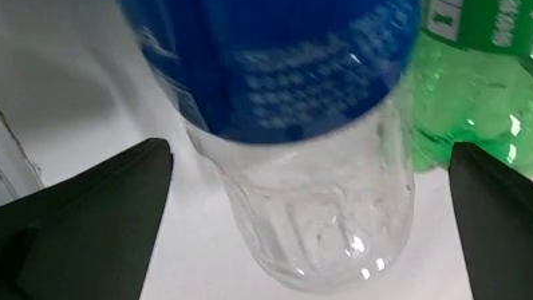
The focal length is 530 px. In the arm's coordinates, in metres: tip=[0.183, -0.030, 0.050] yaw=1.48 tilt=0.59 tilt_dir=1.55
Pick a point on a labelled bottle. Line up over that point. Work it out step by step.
Labelled bottle: at (301, 72)
Spot straight below the gripper: (240, 65)
Gap right in the image ≈ -0.010 m (measured in the arm's xy plane; from this camera angle, the point appears right of the landing spot)
Gap up in the image ≈ 0.053 m
Image right, in the arm's axes = (cos(yaw), sin(yaw)) = (cos(1.48), sin(1.48)) = (0.091, 0.996)
Image up, in the arm's axes = (-sin(yaw), cos(yaw)) = (-0.996, 0.091)
Move = gap right * image right + gap up * image up = -0.010 * (0.091, 0.996) + 0.053 * (-0.996, 0.091) = (-0.054, -0.005) m
Goal = tip + move = (0.183, -0.030) + (-0.054, -0.005) = (0.129, -0.035) m
Length of the move = sqrt((-0.054)^2 + (-0.005)^2) = 0.054 m
Lined up before moving (within 0.02 m)? 0.054 >= 0.02, so no
